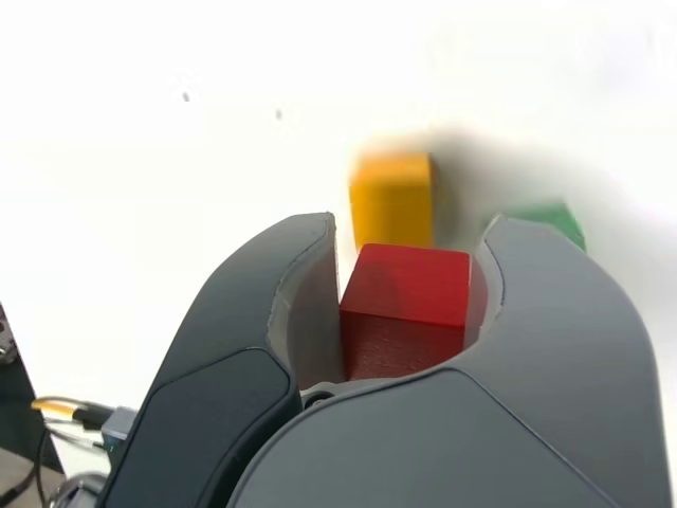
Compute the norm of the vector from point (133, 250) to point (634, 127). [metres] 0.329
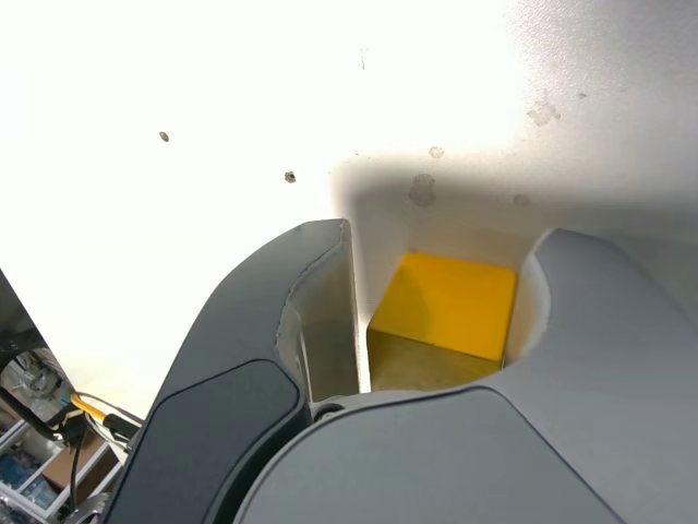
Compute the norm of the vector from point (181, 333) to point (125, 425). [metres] 0.216
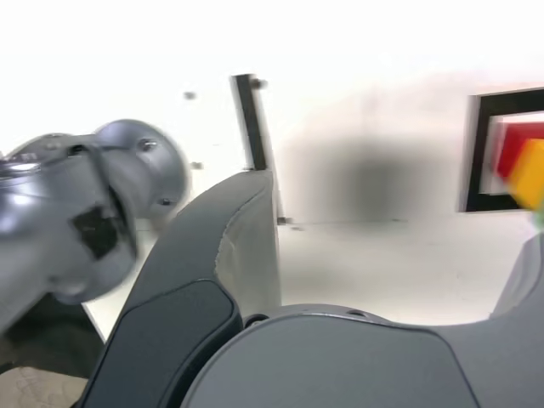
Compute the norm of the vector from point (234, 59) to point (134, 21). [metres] 0.088
